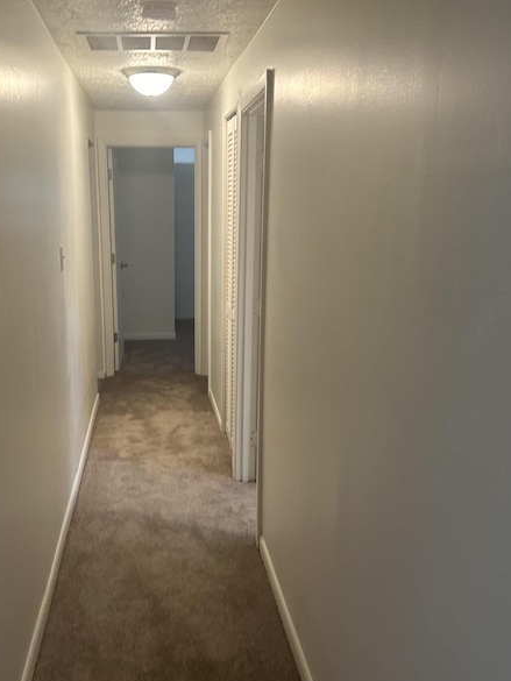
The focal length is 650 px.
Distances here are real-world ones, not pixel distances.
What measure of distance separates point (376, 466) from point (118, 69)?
9.83 feet

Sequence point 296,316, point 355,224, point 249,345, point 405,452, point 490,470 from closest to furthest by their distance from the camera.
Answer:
point 490,470 → point 405,452 → point 355,224 → point 296,316 → point 249,345

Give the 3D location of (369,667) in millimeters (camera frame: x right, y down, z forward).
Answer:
(270, 779, 1557)

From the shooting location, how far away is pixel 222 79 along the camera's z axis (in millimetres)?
4092

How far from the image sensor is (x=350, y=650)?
5.59 feet

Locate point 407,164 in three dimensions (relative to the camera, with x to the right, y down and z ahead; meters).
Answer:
(0.30, -0.34, 1.31)

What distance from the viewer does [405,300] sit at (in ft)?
4.31

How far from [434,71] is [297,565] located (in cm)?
172

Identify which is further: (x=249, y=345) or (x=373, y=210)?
(x=249, y=345)

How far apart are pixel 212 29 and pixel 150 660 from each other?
256cm

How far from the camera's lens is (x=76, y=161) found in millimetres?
3949

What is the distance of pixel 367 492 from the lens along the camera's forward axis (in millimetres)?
1557

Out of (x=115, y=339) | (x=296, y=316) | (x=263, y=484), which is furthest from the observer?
(x=115, y=339)

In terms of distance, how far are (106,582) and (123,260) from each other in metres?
4.87

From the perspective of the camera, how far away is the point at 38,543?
7.80 feet

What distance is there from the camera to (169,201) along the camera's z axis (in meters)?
7.00

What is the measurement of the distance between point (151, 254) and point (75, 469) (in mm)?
4021

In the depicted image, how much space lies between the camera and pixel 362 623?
1.60 metres

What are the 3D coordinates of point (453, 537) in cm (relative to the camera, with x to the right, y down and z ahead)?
(33, 33, 112)

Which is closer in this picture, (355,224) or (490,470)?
(490,470)

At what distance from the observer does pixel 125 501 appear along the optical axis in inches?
138

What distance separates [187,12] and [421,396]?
2020 mm
